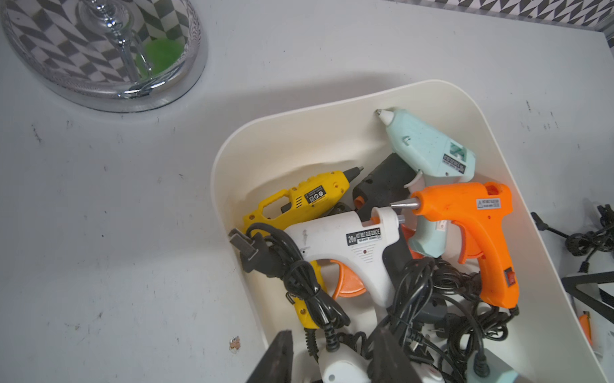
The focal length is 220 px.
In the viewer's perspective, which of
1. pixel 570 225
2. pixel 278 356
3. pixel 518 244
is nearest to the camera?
pixel 278 356

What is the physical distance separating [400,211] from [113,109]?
28.3 cm

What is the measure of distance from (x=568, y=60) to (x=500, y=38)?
0.592 feet

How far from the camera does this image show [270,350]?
0.248ft

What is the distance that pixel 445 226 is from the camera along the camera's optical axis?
0.203m

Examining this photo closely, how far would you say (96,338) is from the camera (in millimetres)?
178

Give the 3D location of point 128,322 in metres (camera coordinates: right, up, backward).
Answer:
(-0.146, -0.101, -0.185)

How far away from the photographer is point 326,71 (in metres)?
0.299

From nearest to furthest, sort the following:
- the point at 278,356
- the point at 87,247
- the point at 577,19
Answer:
the point at 278,356 → the point at 87,247 → the point at 577,19

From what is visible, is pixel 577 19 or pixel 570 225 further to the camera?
pixel 577 19

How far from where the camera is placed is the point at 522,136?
35.9 centimetres

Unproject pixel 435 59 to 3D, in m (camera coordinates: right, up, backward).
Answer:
(0.204, 0.195, -0.358)

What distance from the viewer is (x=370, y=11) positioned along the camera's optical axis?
1.142ft

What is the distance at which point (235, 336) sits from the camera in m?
0.198

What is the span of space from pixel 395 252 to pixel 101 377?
24.7 centimetres

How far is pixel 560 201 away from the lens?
34.2cm

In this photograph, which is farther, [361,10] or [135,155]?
[361,10]

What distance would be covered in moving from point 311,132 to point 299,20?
7.28 inches

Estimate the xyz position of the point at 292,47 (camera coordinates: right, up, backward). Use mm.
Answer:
(-18, 171, -295)

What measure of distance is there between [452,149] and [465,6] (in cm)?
34.9

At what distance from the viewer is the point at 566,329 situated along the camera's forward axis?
0.195 m

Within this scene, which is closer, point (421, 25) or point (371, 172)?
point (371, 172)

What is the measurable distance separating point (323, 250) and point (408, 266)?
0.231ft
